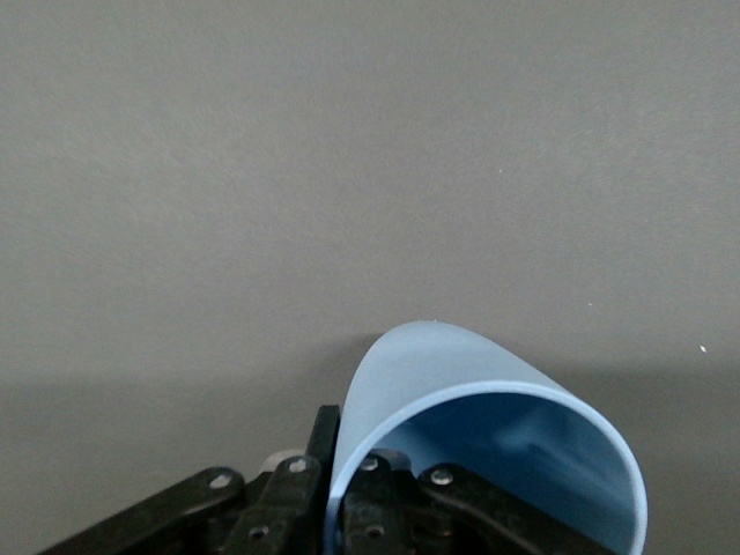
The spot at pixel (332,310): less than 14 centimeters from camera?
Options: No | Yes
No
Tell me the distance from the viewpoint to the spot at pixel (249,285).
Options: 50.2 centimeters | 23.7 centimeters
23.7 centimeters
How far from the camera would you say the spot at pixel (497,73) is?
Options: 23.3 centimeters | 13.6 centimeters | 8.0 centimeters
23.3 centimeters
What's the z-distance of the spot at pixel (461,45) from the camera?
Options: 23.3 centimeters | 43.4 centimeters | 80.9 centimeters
23.3 centimeters
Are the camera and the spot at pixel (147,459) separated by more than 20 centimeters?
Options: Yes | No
Yes
